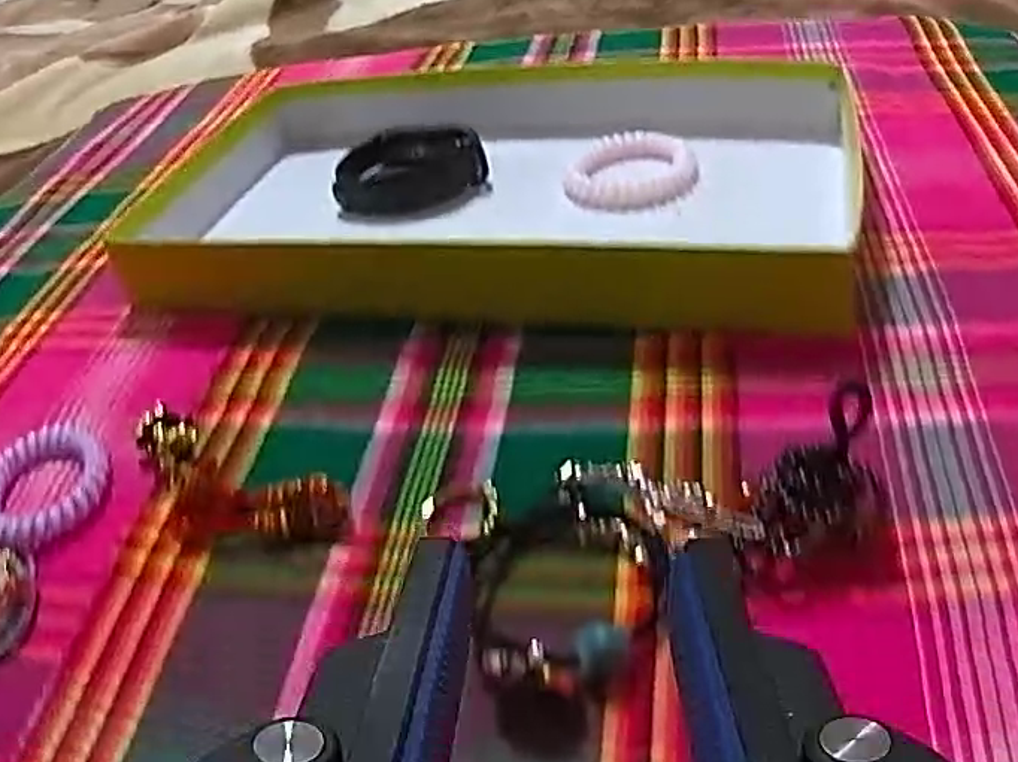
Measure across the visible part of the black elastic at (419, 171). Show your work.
Real span ≈ 6.5 cm
Endpoints: (334, 179), (488, 165)
Apparent span = sqrt((488 - 334)^2 + (179 - 165)^2) = 155 px
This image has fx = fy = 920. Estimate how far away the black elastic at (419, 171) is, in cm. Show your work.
Depth = focal length * real span / apparent span = 920 * 6.5 / 155 = 38.6 cm
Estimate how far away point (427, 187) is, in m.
0.368
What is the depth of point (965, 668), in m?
0.182
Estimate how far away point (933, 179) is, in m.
0.348
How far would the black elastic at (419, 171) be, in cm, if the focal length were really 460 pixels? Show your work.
Depth = focal length * real span / apparent span = 460 * 6.5 / 155 = 19.3 cm
